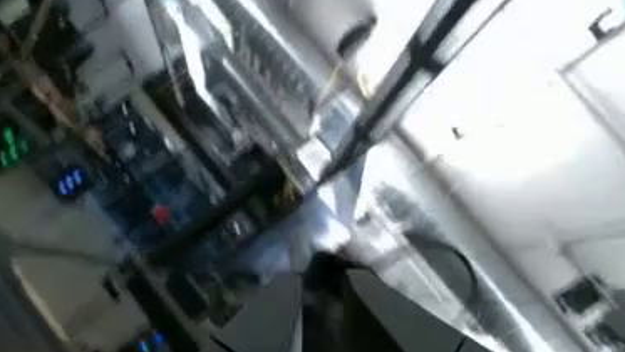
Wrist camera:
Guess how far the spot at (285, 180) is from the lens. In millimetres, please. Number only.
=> 1437
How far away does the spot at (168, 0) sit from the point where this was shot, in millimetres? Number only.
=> 5077
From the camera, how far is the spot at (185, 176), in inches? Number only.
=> 205.5
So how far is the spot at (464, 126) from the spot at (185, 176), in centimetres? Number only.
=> 269.8
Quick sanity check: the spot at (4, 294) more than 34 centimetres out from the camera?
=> Yes
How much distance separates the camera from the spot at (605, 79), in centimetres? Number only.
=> 274.7
